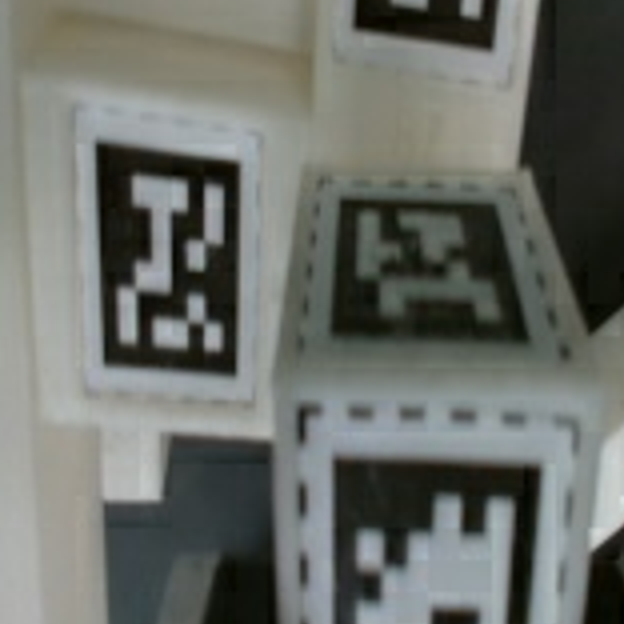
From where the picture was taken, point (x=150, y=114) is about 128 mm away.
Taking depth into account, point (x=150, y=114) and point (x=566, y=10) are 122 mm apart.
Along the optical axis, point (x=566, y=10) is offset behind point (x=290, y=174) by 50 mm.
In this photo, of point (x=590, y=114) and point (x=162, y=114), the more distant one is point (x=590, y=114).
